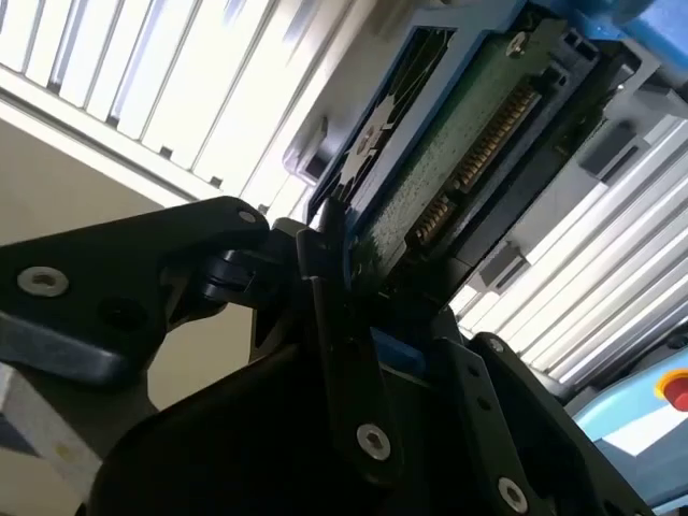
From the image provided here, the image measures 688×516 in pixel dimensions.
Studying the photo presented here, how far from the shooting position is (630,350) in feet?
1.315

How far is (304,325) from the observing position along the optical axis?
0.091 m

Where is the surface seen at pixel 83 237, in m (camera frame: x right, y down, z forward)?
(-0.049, -0.004, 0.080)

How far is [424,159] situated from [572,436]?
0.248 ft

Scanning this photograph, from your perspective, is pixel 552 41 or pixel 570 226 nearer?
pixel 552 41

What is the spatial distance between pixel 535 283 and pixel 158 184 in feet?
1.050

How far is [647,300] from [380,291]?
36.6cm

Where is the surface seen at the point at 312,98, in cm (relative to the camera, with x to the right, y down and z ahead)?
(-2.1, -10.8, 29.3)

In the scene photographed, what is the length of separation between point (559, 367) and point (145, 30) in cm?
44.7

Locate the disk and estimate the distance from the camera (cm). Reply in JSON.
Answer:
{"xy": [473, 129], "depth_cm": 10.1}

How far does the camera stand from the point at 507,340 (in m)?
0.398

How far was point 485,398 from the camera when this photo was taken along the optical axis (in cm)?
8.8

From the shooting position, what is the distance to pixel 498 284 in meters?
0.339

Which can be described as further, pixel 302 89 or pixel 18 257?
pixel 302 89

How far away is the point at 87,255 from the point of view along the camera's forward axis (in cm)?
7.7

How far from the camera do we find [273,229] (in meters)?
0.124

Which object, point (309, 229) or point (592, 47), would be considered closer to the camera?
point (592, 47)

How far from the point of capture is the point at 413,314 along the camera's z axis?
0.379ft
